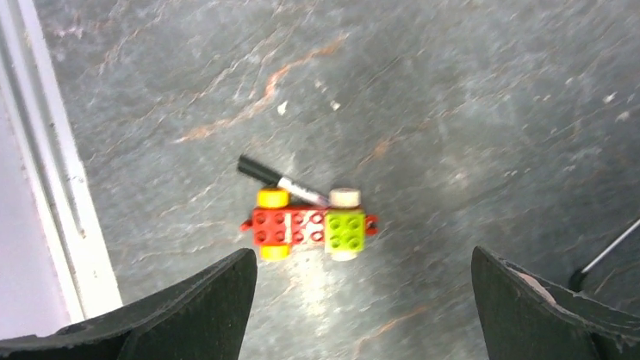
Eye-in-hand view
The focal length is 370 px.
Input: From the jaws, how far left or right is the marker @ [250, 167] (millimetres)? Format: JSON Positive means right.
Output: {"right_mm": -101}
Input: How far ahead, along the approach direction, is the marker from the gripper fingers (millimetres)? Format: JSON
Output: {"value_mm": 160}
